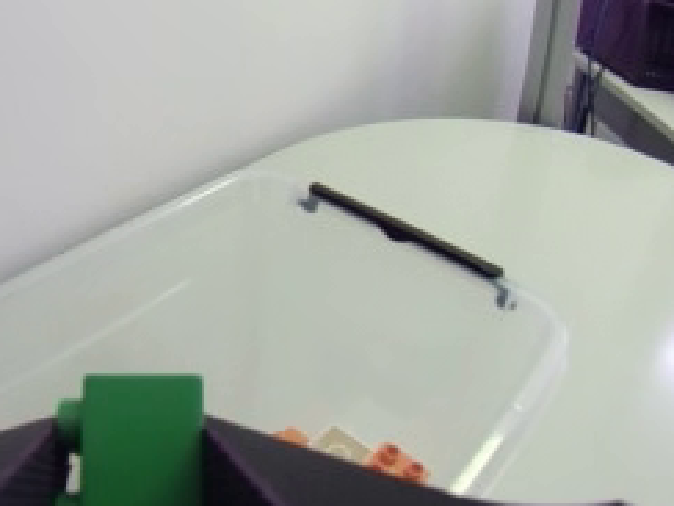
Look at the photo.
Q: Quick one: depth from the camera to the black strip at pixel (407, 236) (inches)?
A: 11.3 in
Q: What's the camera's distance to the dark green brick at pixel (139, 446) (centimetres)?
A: 8.8 cm
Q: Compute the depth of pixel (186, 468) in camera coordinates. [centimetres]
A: 9.0 cm
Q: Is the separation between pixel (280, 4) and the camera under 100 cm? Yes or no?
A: yes
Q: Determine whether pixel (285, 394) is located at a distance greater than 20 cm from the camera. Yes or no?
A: yes
